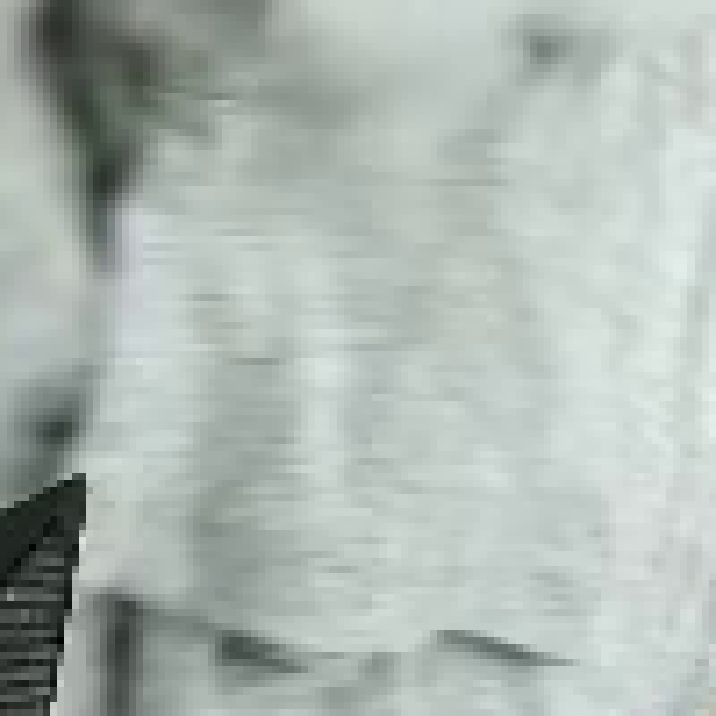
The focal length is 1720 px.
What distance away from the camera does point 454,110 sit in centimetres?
35.4

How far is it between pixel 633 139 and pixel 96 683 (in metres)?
0.166

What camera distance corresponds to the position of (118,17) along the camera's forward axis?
30.6 cm

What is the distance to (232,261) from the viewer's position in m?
0.329

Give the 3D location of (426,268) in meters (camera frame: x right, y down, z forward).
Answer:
(0.014, -0.019, 0.356)

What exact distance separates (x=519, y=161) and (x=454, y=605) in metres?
0.098

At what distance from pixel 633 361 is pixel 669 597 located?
0.204 ft

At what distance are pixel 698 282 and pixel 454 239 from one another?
3.02 inches

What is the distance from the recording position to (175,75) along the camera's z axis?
314 mm

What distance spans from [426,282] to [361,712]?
9.2cm

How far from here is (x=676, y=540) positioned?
16.39 inches

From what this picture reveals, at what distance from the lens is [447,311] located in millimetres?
362

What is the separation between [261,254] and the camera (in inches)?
13.08

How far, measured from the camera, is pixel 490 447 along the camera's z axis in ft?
1.232

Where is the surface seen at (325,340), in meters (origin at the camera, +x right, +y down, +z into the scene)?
(-0.006, -0.004, 0.345)

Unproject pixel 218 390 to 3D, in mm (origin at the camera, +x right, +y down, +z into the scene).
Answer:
(-27, 6, 333)

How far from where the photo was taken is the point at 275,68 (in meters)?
0.326

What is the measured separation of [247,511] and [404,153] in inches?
3.09

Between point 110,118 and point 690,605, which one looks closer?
point 110,118
